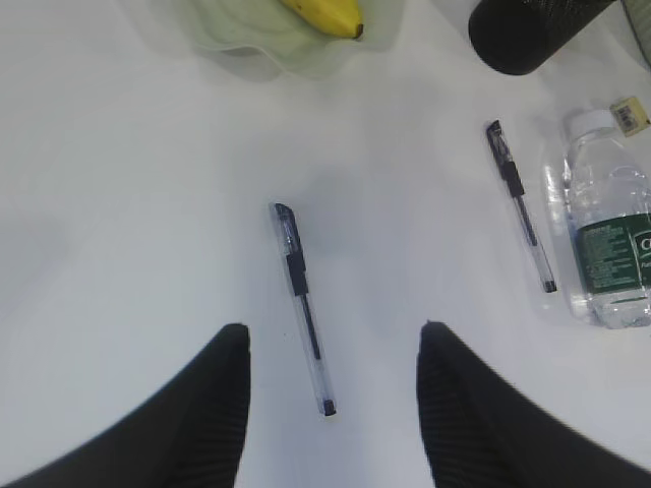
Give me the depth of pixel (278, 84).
~39.6 cm
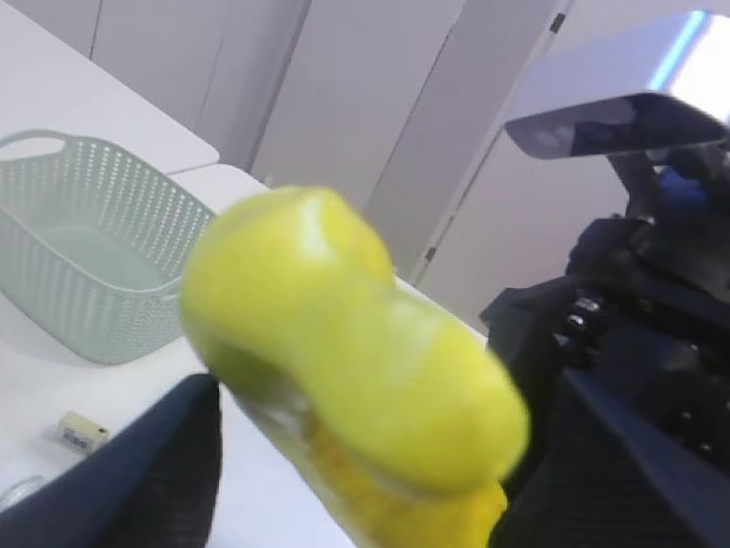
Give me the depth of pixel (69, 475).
~8.5 cm
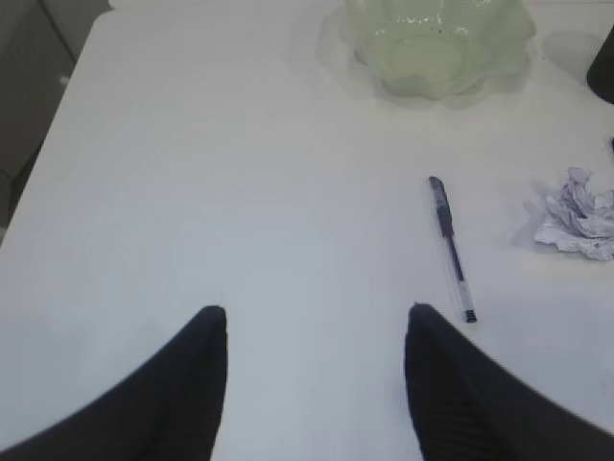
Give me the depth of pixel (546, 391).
~37.0 cm
